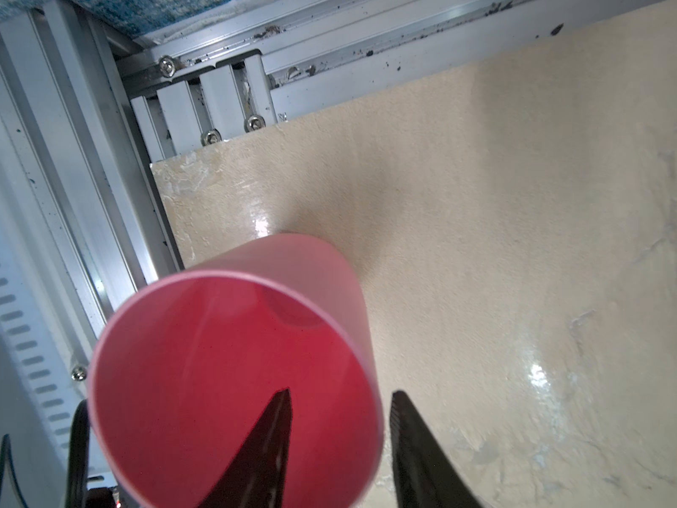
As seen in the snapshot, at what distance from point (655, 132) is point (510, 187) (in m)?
0.073

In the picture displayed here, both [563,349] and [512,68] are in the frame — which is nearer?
[512,68]

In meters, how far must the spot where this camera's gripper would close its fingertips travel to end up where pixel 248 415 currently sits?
0.047

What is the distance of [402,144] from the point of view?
0.502 ft

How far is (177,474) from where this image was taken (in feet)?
0.304

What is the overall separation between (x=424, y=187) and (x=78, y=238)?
0.217 meters

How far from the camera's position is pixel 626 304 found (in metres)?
0.162

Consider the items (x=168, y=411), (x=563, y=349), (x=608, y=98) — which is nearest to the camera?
(x=168, y=411)

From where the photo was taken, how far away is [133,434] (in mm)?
86

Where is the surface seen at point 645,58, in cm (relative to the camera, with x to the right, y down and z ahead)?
(15.0, -8.9, 13.6)

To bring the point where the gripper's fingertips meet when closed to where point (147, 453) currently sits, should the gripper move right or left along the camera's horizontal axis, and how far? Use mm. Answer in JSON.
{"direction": "left", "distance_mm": 58}

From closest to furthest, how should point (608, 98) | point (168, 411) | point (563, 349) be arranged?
point (168, 411) < point (608, 98) < point (563, 349)

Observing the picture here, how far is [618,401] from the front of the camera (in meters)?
0.175

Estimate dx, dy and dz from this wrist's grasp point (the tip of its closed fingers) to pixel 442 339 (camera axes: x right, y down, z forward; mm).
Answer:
(64, 0, 80)

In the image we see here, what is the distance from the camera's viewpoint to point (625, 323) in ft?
0.539

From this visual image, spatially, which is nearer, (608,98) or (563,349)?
(608,98)

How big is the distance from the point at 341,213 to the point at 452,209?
63mm

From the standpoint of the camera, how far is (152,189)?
0.602ft

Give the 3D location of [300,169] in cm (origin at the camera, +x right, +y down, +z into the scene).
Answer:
(-2.2, -4.5, 16.0)

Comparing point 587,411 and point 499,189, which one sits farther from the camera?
point 587,411

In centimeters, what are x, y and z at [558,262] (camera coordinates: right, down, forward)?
(12.4, 0.4, 16.0)

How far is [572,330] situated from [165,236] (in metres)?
0.258

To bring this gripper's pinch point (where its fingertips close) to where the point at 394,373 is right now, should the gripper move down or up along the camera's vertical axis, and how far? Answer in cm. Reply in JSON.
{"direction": "down", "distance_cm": 2.3}

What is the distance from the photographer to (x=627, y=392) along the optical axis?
0.568 ft

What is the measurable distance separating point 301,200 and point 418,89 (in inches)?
3.29

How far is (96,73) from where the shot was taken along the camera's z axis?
166mm

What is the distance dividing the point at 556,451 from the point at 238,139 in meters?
0.267
